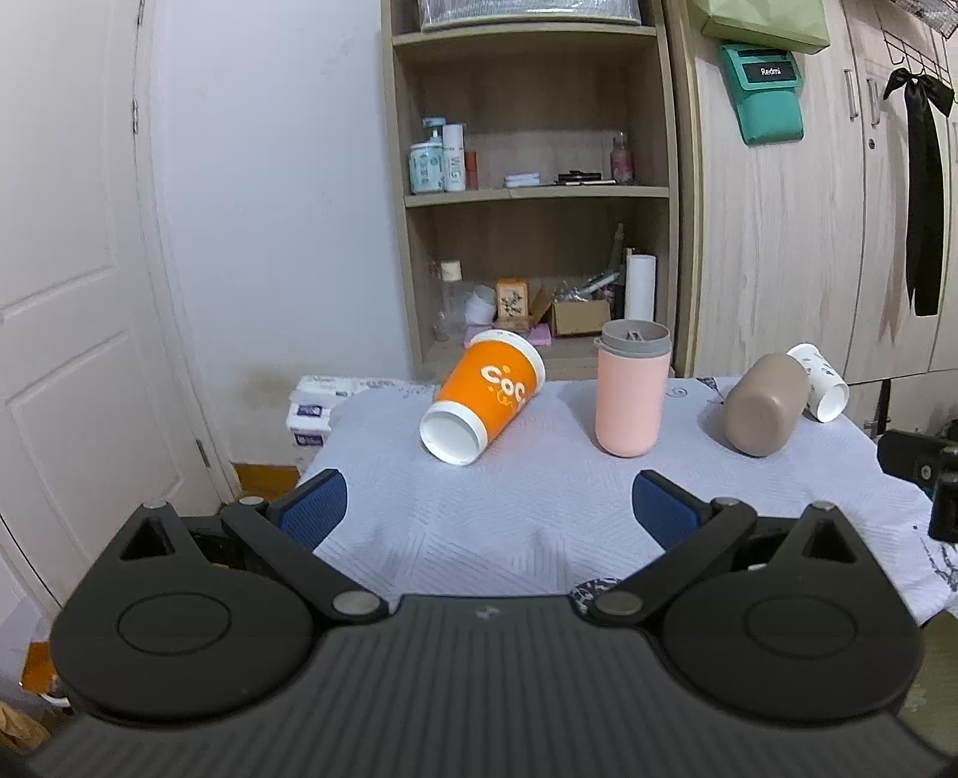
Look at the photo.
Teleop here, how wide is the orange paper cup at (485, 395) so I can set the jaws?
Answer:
Approximately 7.3 centimeters
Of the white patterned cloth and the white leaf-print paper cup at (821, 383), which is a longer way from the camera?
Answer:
The white leaf-print paper cup
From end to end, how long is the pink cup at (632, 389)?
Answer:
Approximately 12.5 centimeters
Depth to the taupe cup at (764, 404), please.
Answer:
Approximately 33.9 centimeters
